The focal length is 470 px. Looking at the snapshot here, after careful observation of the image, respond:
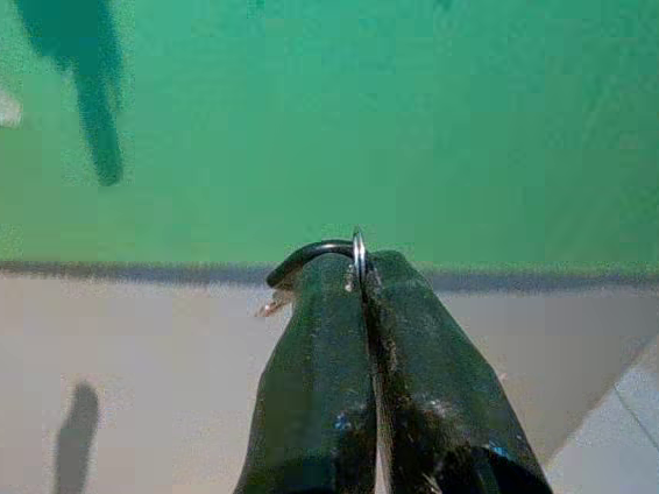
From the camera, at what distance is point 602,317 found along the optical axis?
38.7cm

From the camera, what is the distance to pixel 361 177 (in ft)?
0.914

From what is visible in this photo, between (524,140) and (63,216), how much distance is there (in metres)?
0.276

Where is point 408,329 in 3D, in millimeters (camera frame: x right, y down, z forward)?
(12, 12, 70)

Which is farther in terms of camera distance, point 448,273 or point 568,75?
point 448,273

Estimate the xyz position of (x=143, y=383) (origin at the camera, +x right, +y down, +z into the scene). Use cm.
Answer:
(-15.0, 11.1, 37.6)

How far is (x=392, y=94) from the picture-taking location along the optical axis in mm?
249

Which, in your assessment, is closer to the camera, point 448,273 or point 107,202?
point 107,202

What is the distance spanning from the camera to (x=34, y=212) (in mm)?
268

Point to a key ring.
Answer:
[356, 252]

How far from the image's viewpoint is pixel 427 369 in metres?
0.064

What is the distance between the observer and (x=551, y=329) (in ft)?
1.275

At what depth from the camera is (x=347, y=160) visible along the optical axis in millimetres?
270

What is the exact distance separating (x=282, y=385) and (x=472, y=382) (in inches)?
1.01

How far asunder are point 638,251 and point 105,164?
0.364 meters

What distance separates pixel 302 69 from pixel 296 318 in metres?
0.190

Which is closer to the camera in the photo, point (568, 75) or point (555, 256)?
point (568, 75)

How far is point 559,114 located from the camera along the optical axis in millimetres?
268
